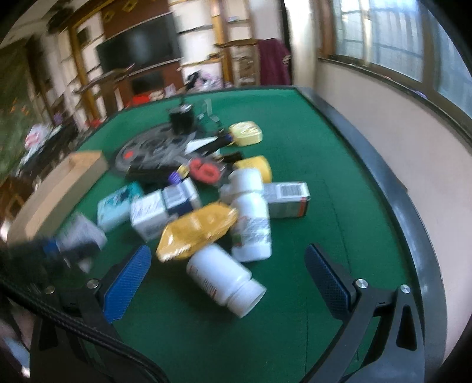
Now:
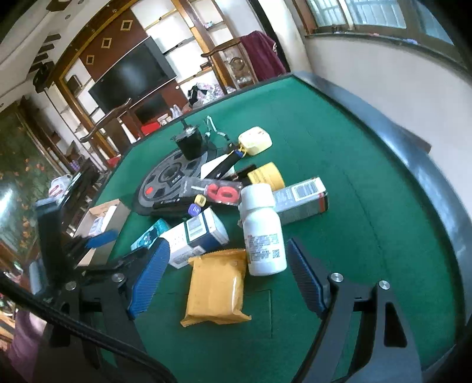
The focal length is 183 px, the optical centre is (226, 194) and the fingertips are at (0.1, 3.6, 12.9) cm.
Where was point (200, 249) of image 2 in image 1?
[175, 218]
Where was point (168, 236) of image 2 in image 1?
[142, 202]
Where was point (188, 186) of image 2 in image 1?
[171, 156]
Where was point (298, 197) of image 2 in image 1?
[281, 195]
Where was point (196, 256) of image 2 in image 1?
[167, 226]
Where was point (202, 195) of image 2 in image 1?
[186, 166]
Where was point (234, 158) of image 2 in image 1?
[223, 142]
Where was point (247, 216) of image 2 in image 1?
[239, 197]
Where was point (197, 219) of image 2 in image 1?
[176, 187]
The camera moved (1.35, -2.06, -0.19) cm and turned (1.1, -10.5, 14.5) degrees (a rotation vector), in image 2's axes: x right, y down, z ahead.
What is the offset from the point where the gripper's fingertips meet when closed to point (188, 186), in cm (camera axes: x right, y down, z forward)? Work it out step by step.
Match in image 1: (171, 156)
Lens distortion: small
Corrected for the turn = (171, 156) rotated by (-1.1, 10.5, -14.5) degrees = (199, 171)
Disparity in y = 171 - 186 = -15 px
Pixels from centre = 171 - 194 = -23 px
Depth = (focal length × move down - pixels from centre × move ahead) / disparity = (183 × (-2.06) - (-23) × (-0.19)) / (-15) = (-376.98 - 4.37) / (-15) = -381.35 / (-15) = 25.4 cm
Right of the camera ≈ -5.5 cm
Down from the camera ≈ -1.1 cm
Offset = (right, down, depth) - fingertips = (-5.5, -1.1, 25.4) - (0.1, 3.6, 12.9) = (-5.6, -4.7, 12.5) cm
Between the fingers? no
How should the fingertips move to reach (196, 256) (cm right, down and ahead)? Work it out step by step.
Match in image 1: (167, 226)
Lens distortion: small
Corrected for the turn = (167, 226) rotated by (-1.1, 10.5, -14.5) degrees = (212, 238)
Disparity in y = 238 - 256 = -18 px
Pixels from centre = 238 - 194 = 44 px
Depth = (focal length × move down - pixels from centre × move ahead) / disparity = (183 × (-2.06) - 44 × (-0.19)) / (-18) = (-376.98 - (-8.36)) / (-18) = -368.62 / (-18) = 20.5 cm
Right of the camera ≈ -3.6 cm
Down from the camera ≈ 7.4 cm
Offset = (right, down, depth) - fingertips = (-3.6, 7.4, 20.5) - (0.1, 3.6, 12.9) = (-3.7, 3.8, 7.6) cm
Between the fingers? no
